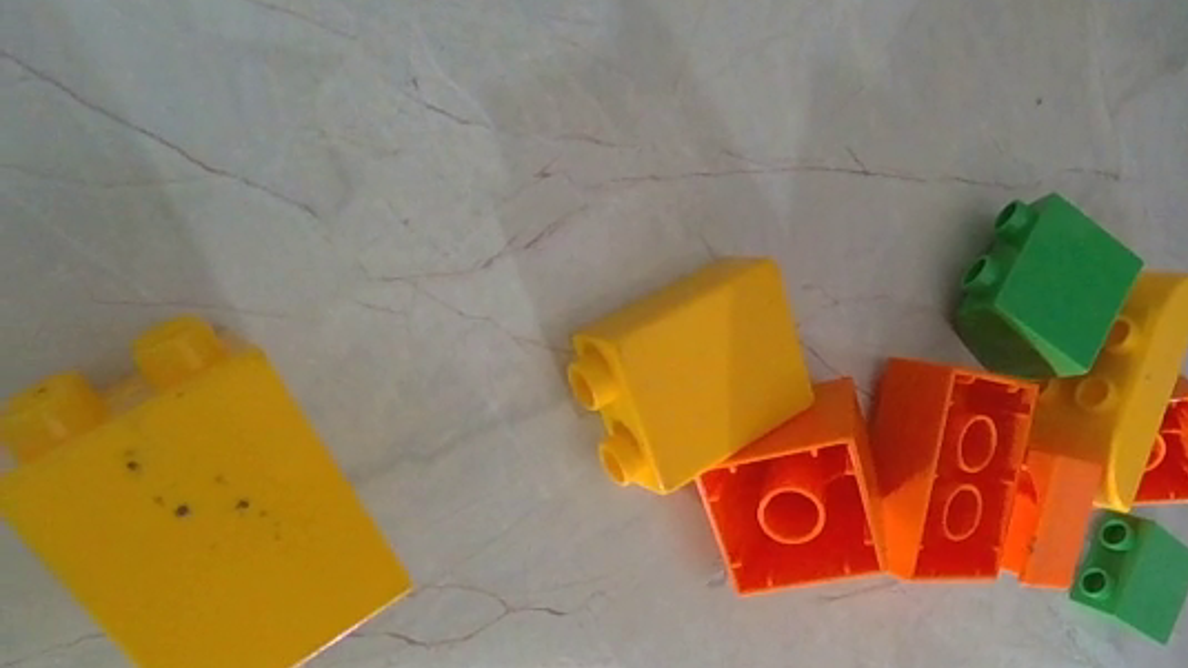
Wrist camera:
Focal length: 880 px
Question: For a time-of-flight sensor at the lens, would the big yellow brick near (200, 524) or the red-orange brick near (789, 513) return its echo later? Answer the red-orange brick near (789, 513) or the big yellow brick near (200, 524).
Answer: The red-orange brick

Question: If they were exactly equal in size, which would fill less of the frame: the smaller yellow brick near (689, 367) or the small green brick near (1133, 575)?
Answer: The small green brick

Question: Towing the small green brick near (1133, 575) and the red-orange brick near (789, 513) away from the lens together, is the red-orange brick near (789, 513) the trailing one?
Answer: Yes

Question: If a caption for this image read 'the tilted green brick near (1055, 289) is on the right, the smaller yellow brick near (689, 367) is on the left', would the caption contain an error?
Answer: No

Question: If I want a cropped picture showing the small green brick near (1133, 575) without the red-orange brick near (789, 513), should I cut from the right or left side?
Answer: Left

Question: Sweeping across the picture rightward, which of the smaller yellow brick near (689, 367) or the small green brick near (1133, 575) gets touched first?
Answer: The smaller yellow brick

